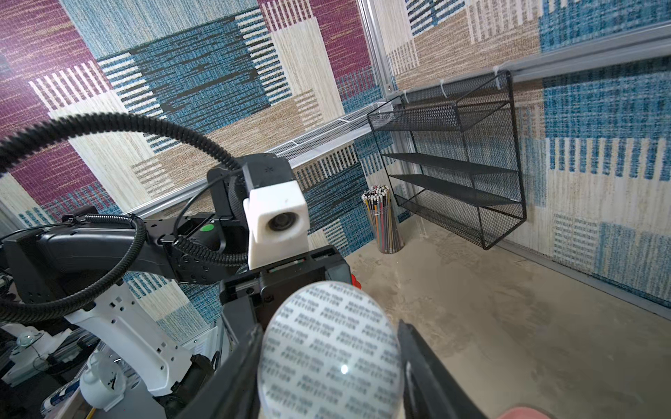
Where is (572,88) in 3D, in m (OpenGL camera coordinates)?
(0.390, 0.180, -0.381)

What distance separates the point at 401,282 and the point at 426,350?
577mm

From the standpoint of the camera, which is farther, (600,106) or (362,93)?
(362,93)

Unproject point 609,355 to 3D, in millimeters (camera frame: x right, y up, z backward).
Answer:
(414, -207, -350)

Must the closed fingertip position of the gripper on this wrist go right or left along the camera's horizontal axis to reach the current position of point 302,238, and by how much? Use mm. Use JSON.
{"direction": "left", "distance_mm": 23}

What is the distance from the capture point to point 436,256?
0.65 m

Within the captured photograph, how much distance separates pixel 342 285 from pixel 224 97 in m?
0.68

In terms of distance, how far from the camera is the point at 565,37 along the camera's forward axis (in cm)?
35.5

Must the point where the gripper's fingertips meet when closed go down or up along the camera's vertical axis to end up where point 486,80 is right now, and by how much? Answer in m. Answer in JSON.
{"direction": "up", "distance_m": 0.272}

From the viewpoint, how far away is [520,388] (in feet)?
1.17

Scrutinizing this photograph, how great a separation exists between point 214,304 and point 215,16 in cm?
75.9

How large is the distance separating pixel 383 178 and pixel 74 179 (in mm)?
871

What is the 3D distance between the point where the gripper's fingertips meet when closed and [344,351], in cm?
1.1

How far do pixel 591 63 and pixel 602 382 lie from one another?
410mm

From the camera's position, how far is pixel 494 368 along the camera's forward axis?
1.275 ft

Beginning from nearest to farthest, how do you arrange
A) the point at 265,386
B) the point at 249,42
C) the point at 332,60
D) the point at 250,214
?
the point at 265,386 → the point at 250,214 → the point at 249,42 → the point at 332,60

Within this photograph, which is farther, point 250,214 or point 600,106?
point 600,106

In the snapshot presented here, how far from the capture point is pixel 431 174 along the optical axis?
77.1 cm

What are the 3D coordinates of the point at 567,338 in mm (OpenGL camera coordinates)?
(388, -201, -386)

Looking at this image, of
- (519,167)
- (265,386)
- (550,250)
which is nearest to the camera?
(265,386)

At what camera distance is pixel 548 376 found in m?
0.36

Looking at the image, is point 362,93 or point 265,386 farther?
point 362,93

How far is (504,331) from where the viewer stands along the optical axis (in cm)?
43.0

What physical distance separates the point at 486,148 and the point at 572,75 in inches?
8.06

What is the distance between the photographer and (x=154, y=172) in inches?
24.62

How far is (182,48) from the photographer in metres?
0.58

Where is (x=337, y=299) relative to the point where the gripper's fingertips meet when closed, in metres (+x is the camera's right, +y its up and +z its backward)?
(0.002, 0.016, -0.001)
